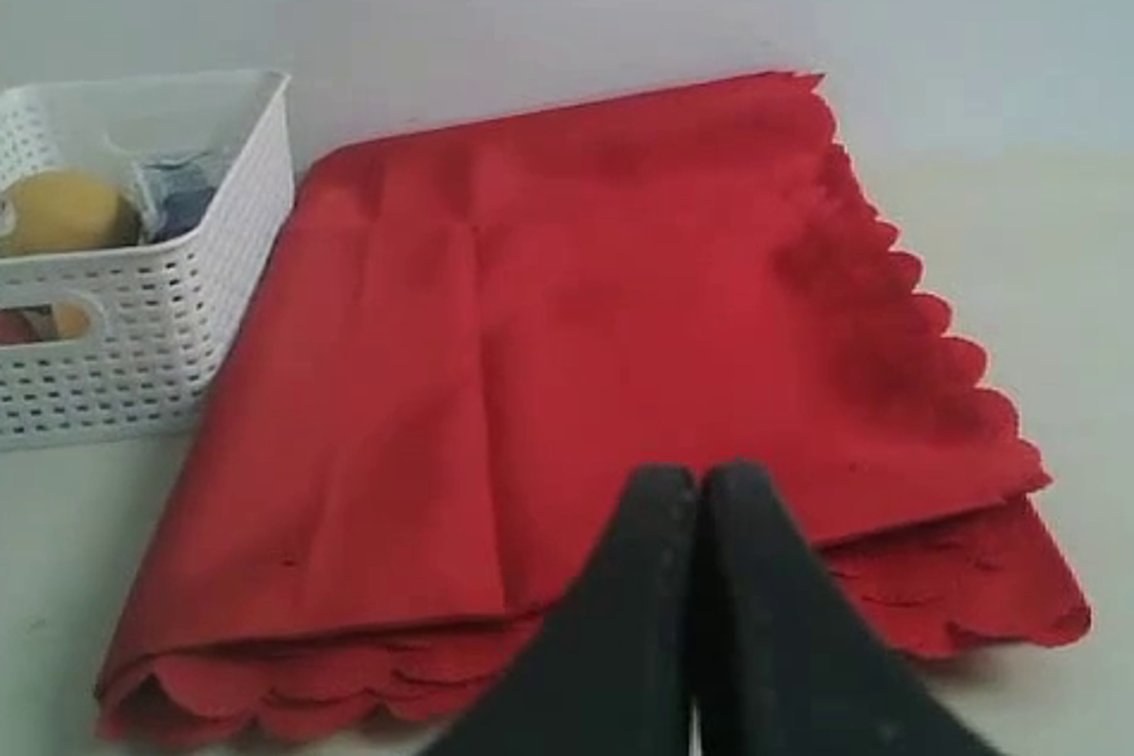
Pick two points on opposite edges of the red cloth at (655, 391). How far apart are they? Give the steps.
True span ≈ 30.5 cm
Opposite edges: (190, 450), (983, 350)
Apparent span = √((983 − 190)² + (450 − 350)²) = 799 px
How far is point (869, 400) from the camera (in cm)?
46.4
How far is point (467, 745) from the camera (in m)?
0.07
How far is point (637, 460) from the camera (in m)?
0.44
